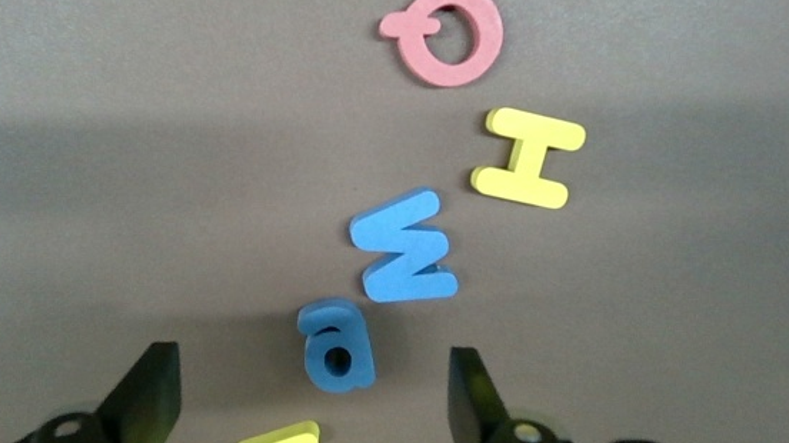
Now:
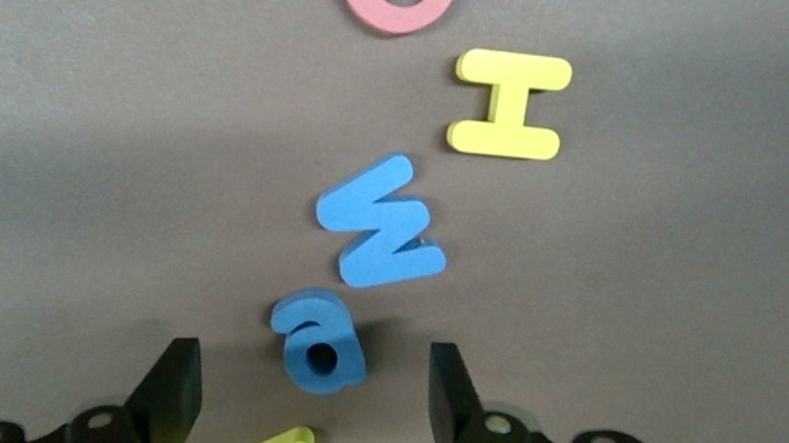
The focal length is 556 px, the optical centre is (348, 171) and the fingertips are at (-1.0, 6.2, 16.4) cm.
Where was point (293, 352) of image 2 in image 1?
[313, 352]
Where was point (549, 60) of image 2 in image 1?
[567, 124]
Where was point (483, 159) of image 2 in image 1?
[500, 201]
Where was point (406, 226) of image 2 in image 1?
[427, 252]
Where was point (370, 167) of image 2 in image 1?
[402, 198]
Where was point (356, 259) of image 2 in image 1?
[380, 277]
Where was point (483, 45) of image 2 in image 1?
[512, 104]
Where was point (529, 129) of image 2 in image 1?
[543, 181]
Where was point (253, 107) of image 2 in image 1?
[304, 133]
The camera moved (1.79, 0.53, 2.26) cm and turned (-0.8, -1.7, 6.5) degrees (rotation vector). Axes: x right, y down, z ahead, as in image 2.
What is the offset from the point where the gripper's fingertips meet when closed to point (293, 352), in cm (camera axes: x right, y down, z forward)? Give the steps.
Same point in image 1: (313, 352)
Lens distortion: small
With the camera's turn undone = (313, 352) rotated by (0.8, 1.7, -6.5) degrees = (350, 345)
Disparity in x = 350 − 293 = 57 px
Pixels from centre = 350 − 348 = 2 px
Depth = (focal length × move right − pixels from centre × move ahead) ÷ disparity = (556 × 1.79 − 2 × 2.26) ÷ 57 = (995.24 − 4.52) ÷ 57 = 990.72 ÷ 57 = 17.4 cm
Right of the camera = (x − centre x) × depth ÷ focal length = (293 − 348) × 17.4 ÷ 556 = -1.7 cm
Down from the camera = (y − centre y) × depth ÷ focal length = (352 − 171) × 17.4 ÷ 556 = 5.7 cm
From the fingertips = (right, down, depth) − fingertips = (-1.7, 5.7, 17.4) − (-1.0, 6.2, 16.4) = (-0.7, -0.5, 1.0) cm
Between the fingers? maybe
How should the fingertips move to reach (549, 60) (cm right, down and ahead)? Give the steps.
Same point in image 1: (567, 124)
Lens distortion: small
With the camera's turn undone = (567, 124) rotated by (0.8, 1.7, -6.5) degrees = (579, 90)
Disparity in x = 579 − 549 = 30 px
Pixels from centre = 579 − 348 = 231 px
Depth = (focal length × move right − pixels from centre × move ahead) ÷ disparity = (556 × 1.79 − 231 × 2.26) ÷ 30 = (995.24 − 522.06) ÷ 30 = 473.18 ÷ 30 = 15.8 cm
Right of the camera = (x − centre x) × depth ÷ focal length = (549 − 348) × 15.8 ÷ 556 = 5.7 cm
Down from the camera = (y − centre y) × depth ÷ focal length = (60 − 171) × 15.8 ÷ 556 = -3.2 cm
From the fingertips = (right, down, depth) − fingertips = (5.7, -3.2, 15.8) − (-1.0, 6.2, 16.4) = (6.7, -9.4, -0.6) cm
Between the fingers? no
